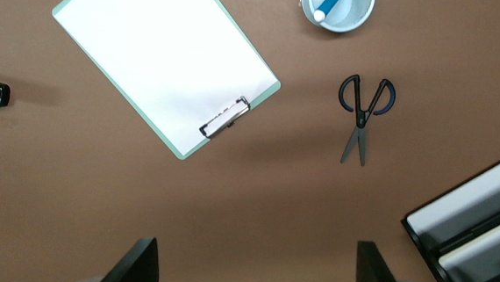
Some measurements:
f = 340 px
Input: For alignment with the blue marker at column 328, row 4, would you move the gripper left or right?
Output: right
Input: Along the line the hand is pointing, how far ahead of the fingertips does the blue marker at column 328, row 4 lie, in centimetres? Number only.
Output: 31.7
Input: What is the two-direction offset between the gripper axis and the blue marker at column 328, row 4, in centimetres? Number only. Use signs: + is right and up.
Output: 7.5, 18.7
